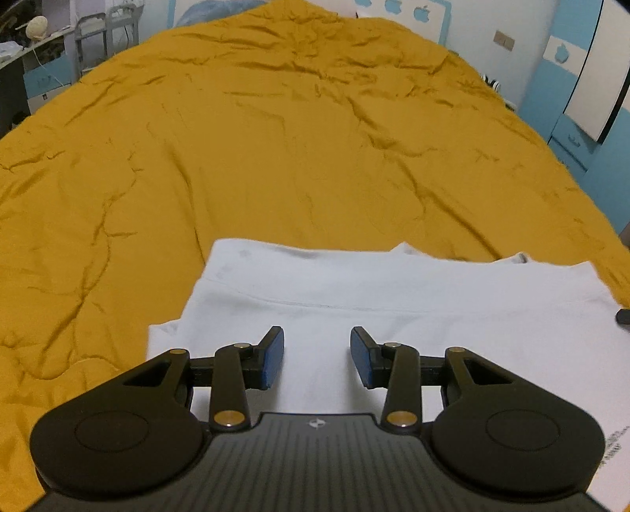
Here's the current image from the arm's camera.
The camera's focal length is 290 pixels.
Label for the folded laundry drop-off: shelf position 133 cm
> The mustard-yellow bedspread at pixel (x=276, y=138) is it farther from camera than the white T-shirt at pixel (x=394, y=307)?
Yes.
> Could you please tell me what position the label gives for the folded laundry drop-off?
133 cm
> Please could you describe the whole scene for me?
The view looks across a bed with a wrinkled mustard-yellow cover, with a white cloth item spread out near the front. A black gripper with two fingers fills the bottom of the view. Blue and white furniture stands at the right, and a desk area with a grey chair is at the far left.
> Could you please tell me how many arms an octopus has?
An octopus has eight arms.
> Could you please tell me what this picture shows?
A black two-fingered gripper is held over a white piece of fabric lying on a mustard-yellow bed cover in a bedroom.
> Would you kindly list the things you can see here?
I can see a black gripper, white fabric, a yellow bed cover, blue and white furniture, a grey chair and a wall plate.
